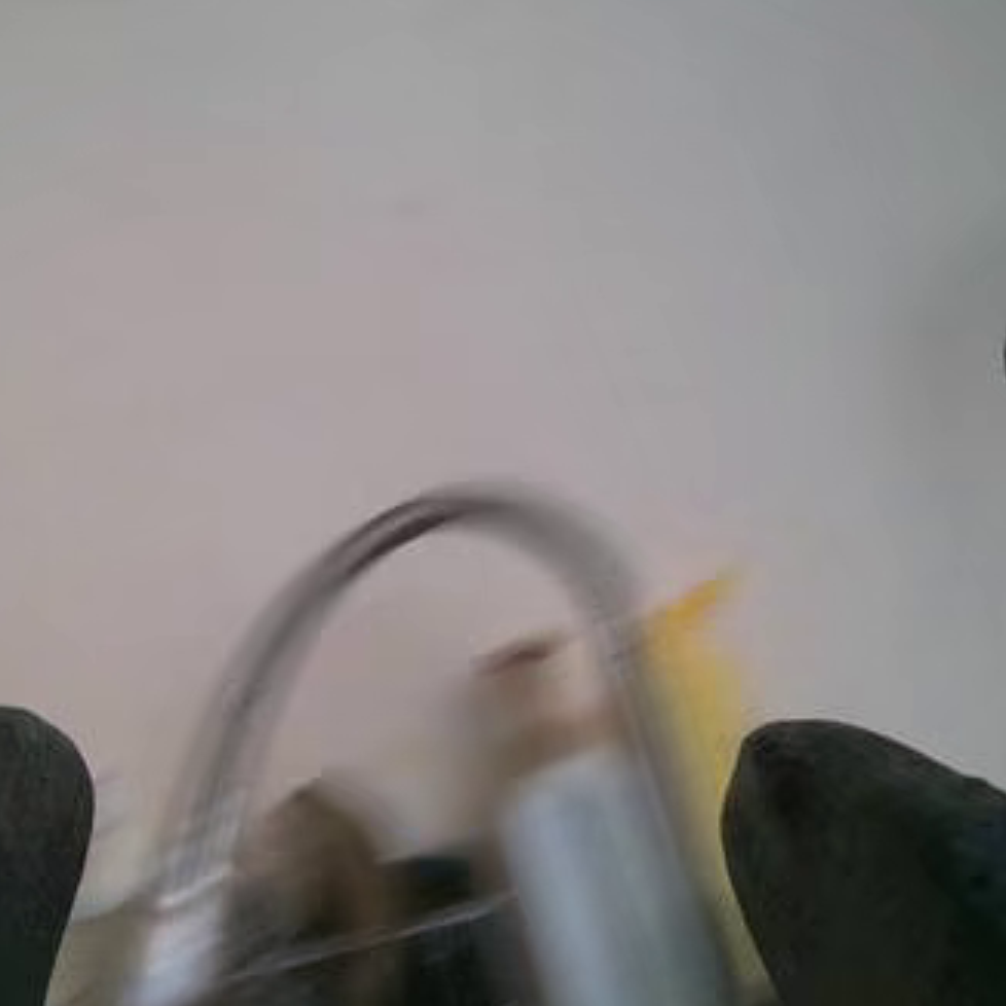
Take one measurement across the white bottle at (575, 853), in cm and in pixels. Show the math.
Real span ≈ 6.4 cm
Opposite edges: (509, 876), (655, 827)
Apparent span = √((655 - 509)² + (876 - 827)²) = 154 px
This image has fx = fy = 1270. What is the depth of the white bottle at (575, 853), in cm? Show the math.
Depth = focal length × real span / apparent span = 1270 × 6.4 / 154 = 52.8 cm
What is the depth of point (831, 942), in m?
0.087
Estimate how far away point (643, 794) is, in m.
0.516
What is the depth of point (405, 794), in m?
0.578
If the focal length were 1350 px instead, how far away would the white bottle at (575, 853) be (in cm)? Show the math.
Depth = focal length × real span / apparent span = 1350 × 6.4 / 154 = 56.1 cm
